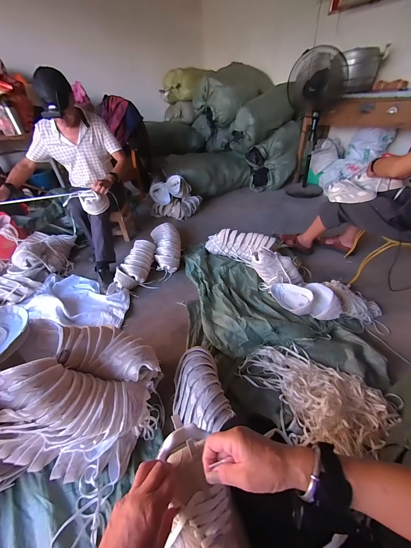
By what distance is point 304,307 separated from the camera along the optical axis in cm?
112.2

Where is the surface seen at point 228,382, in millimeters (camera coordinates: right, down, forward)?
(93, 439, 874)

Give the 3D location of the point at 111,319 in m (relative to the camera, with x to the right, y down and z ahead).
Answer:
(-0.514, 0.247, 1.187)

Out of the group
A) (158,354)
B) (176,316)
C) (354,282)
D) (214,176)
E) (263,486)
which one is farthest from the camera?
(214,176)

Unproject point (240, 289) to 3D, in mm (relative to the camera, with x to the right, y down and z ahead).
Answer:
(208, 92, 1307)

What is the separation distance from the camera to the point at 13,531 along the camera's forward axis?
60.4cm

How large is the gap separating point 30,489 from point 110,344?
48.9 centimetres

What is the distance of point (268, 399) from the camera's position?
30.88 inches

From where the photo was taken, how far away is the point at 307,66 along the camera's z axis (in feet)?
6.075

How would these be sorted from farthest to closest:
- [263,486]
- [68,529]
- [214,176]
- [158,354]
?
[214,176] > [158,354] > [68,529] > [263,486]

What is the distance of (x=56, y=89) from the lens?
3.674 ft

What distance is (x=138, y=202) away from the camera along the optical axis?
254.3 cm

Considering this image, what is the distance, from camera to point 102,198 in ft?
4.448

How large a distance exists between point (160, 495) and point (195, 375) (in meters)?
0.470

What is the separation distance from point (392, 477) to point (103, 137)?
1.896 metres

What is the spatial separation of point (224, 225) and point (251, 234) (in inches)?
33.58

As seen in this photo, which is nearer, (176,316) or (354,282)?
(176,316)

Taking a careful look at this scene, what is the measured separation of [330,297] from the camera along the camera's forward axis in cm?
107.7

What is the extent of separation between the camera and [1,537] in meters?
0.595

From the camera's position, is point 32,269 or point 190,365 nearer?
point 190,365

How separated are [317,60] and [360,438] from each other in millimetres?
2696

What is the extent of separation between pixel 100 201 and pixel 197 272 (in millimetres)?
741

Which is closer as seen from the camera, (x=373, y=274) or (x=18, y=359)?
(x=18, y=359)
